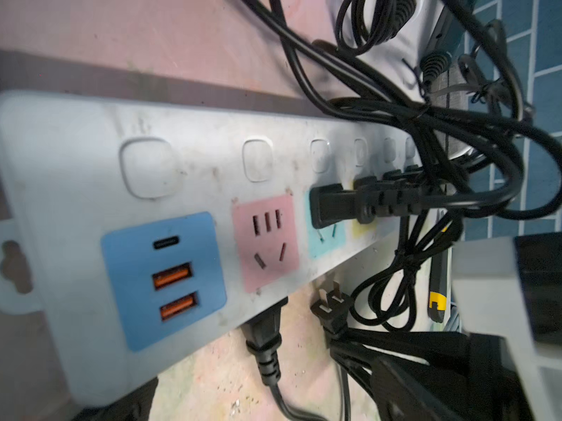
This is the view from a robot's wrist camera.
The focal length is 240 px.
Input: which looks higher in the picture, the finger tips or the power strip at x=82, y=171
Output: the power strip at x=82, y=171
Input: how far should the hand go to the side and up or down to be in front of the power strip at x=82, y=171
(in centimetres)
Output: left 4.8 centimetres / up 7.2 centimetres
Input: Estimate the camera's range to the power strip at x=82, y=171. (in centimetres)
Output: 6.2 centimetres
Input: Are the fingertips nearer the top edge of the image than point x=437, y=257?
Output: no
